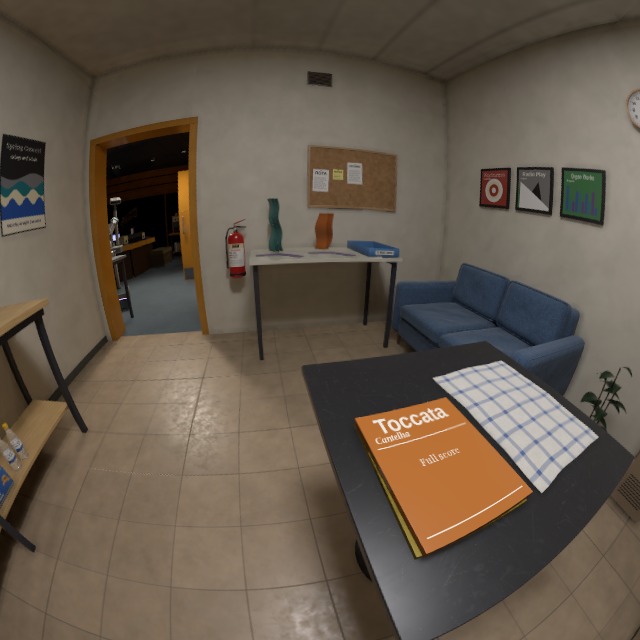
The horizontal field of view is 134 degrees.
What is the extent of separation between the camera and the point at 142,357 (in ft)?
6.966

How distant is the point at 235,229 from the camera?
7.183ft

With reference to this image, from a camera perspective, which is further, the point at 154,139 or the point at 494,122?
the point at 154,139

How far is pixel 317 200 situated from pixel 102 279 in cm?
228.0

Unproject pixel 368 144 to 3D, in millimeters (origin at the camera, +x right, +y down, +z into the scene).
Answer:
(468, -1694, 2241)

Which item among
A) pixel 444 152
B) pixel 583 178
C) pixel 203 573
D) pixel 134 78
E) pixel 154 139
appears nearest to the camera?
pixel 203 573

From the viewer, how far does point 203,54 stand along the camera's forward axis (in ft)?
5.020

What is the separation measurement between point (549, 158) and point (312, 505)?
2663 millimetres

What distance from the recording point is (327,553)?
79.8 cm

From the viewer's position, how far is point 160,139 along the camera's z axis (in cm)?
393.6

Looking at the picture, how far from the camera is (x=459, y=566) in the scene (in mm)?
237

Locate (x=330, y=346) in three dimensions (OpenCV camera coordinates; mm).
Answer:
(94, 237, 2442)

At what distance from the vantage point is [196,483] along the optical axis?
42.11 inches

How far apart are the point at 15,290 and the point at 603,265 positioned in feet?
12.735

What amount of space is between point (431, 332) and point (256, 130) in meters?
2.237

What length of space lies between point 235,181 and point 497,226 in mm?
2360

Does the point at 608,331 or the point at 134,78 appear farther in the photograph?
the point at 134,78

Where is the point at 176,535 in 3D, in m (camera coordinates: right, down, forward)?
(-0.605, 0.909, 0.788)

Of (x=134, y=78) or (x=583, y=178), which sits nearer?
(x=583, y=178)

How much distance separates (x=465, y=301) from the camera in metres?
2.127

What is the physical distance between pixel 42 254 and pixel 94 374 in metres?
1.117

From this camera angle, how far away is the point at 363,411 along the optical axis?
0.582 meters

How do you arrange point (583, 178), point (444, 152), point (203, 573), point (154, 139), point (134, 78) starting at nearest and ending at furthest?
1. point (203, 573)
2. point (583, 178)
3. point (134, 78)
4. point (444, 152)
5. point (154, 139)
